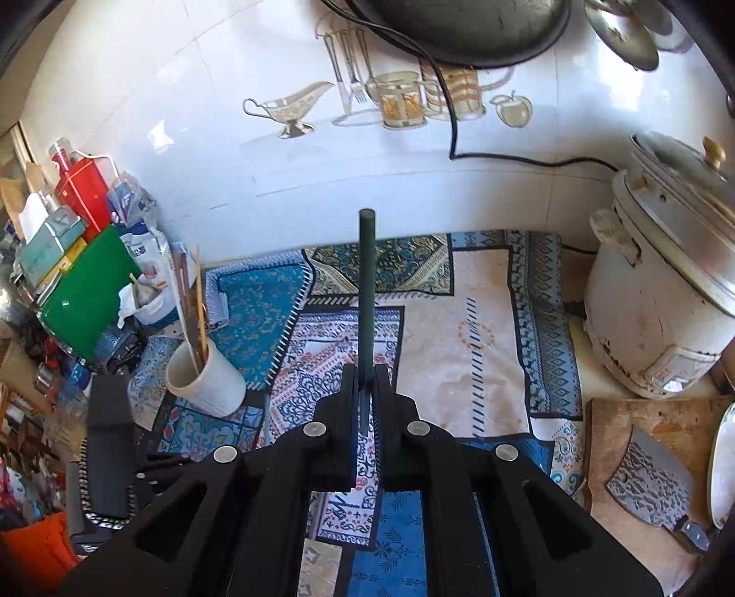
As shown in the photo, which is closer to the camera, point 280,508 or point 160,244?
point 280,508

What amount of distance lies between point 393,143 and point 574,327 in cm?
36.0

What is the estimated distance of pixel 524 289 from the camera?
0.36 m

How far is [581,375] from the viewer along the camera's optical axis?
277mm

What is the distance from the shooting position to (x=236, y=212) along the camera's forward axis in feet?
1.50

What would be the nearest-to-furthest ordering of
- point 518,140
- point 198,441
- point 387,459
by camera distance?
1. point 387,459
2. point 518,140
3. point 198,441

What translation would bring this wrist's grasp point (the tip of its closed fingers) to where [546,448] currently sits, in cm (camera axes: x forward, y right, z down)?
(10.8, 21.0, 12.7)

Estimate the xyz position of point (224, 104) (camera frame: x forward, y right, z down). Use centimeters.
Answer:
(29.9, -19.4, -28.6)

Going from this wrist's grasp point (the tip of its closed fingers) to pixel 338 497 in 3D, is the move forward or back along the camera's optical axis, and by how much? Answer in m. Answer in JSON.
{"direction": "forward", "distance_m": 0.135}

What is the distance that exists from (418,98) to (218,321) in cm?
47.3

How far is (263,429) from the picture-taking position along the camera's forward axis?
0.34 m

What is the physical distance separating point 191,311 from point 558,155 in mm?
534

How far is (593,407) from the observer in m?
0.23

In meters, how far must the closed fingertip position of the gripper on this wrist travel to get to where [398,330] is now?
0.28

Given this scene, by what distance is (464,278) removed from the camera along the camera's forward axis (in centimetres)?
42.5

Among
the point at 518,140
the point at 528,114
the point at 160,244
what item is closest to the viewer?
the point at 528,114

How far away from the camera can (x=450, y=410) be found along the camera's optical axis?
0.30 metres

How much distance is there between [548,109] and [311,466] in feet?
1.32

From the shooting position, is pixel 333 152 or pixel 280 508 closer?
pixel 280 508

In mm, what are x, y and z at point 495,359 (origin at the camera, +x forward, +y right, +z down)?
(327, 173, 72)

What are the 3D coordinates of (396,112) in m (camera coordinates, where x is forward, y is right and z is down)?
(0.287, 0.046, -0.234)

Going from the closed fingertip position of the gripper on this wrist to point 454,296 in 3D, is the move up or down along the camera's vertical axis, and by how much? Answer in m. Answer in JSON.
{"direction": "up", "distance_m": 0.047}

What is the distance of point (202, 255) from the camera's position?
0.56 meters

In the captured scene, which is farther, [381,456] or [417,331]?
[417,331]

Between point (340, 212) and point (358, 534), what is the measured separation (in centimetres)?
43.6

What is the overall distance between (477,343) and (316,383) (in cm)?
22.0

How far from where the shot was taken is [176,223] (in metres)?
0.50
